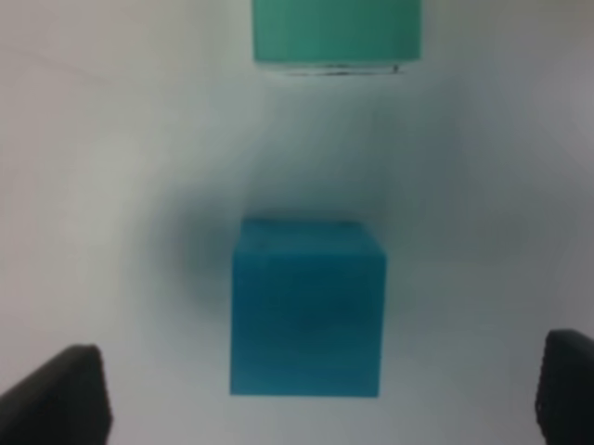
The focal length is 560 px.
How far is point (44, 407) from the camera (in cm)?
9.3
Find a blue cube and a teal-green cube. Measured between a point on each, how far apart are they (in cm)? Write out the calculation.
Blue cube: pixel (306, 307), depth ≈ 14.1 cm
Teal-green cube: pixel (336, 31), depth ≈ 13.1 cm
Offset across the image ≈ 6.6 cm
Depth offset = 14.1 - 13.1 = 1.0 cm
Straight-line distance = √(offset across the image² + depth offset²) = √(6.6² + 1.0²) = 6.7 cm
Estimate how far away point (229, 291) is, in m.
0.179
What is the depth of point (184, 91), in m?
0.168
